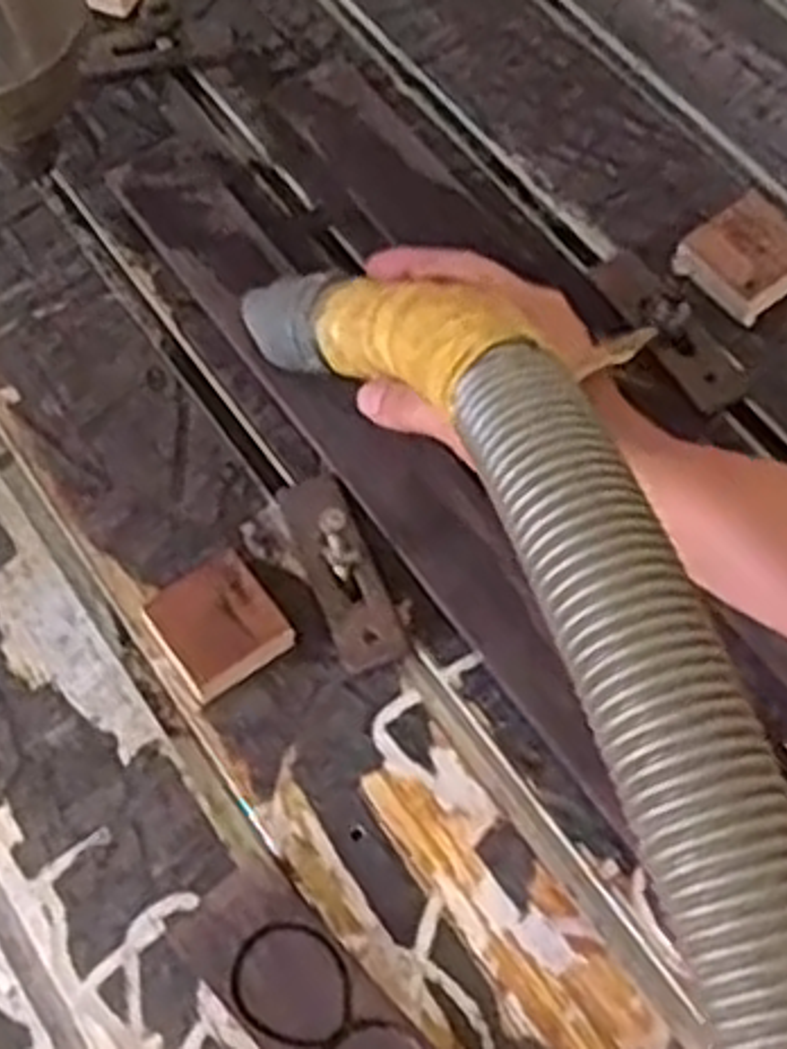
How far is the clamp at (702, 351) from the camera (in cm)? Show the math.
Edge pixels: (612, 256), (735, 403)
Real size: about 9.3 cm
Size in pixels = sqrt((735 - 612)^2 + (403 - 256)^2) = 192 px
Focal length: about 1320 px
Distance = focal length * real size / size in pixels = 1320 * 9.3 / 192 = 63.9 cm
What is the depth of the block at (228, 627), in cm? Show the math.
Edge pixels: (168, 659), (269, 594)
Real size: about 5.2 cm
Size in pixels = sqrt((269 - 168)^2 + (659 - 594)^2) = 120 px
Distance = focal length * real size / size in pixels = 1320 * 5.2 / 120 = 57.2 cm
